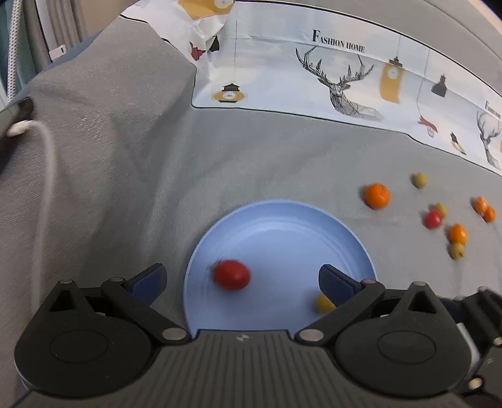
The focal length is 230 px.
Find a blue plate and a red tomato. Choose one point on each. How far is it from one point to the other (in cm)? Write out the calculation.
Blue plate: pixel (283, 241), depth: about 25.0 cm
Red tomato: pixel (232, 275), depth: about 20.7 cm
Gap in the image plane: about 5.8 cm
Depth gap = 25.0 - 20.7 = 4.3 cm
Straight-line distance = sqrt(gap in the image plane^2 + depth gap^2) = sqrt(5.8^2 + 4.3^2) = 7.2 cm
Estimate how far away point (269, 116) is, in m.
0.378
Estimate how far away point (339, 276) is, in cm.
11.5
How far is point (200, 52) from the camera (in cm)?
35.3
